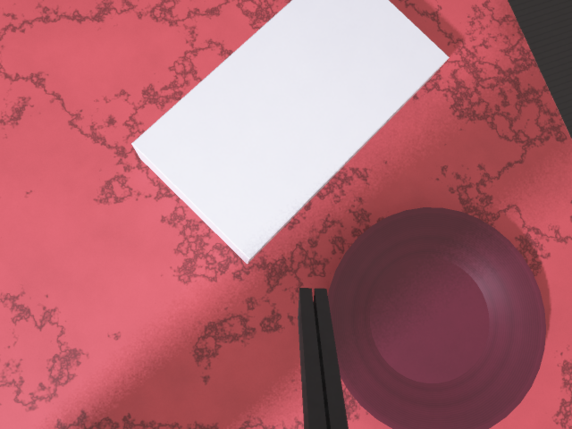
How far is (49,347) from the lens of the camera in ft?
1.208

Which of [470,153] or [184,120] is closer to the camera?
[184,120]

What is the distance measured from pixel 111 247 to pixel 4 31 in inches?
7.30

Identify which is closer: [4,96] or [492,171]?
[4,96]

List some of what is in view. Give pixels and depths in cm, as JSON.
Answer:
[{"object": "plate", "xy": [436, 321], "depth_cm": 39.7}, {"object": "box", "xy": [287, 113], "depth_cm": 37.5}]

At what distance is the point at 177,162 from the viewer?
1.181 ft

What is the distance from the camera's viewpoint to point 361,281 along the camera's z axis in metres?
0.389

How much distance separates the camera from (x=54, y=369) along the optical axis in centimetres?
36.6

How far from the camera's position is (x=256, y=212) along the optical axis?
360mm

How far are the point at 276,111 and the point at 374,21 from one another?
4.08 inches

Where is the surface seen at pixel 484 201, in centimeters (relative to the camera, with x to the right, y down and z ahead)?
(15.9, -1.0, 42.2)

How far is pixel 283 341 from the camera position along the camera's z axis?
1.267ft

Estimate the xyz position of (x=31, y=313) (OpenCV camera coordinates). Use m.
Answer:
(-0.178, 0.069, 0.371)

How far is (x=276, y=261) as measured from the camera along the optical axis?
39.6cm

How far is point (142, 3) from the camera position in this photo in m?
0.418

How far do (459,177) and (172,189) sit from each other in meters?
0.225

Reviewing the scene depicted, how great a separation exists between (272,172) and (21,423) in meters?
0.241
